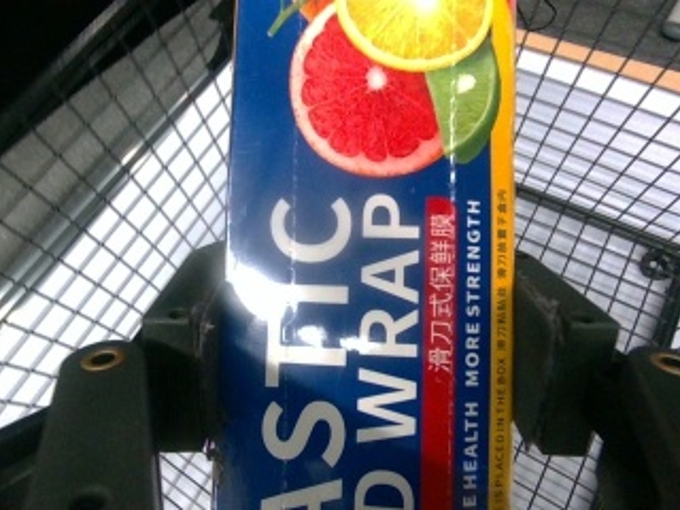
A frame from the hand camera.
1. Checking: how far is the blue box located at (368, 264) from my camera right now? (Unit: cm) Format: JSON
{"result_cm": 7.1}
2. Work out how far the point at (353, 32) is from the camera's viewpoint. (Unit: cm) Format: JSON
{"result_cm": 7.7}
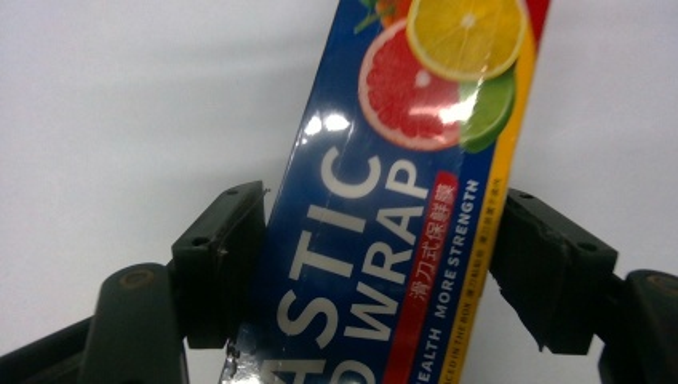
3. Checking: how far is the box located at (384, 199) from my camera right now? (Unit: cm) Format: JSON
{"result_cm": 7.2}
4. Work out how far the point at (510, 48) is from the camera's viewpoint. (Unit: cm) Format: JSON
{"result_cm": 7.4}
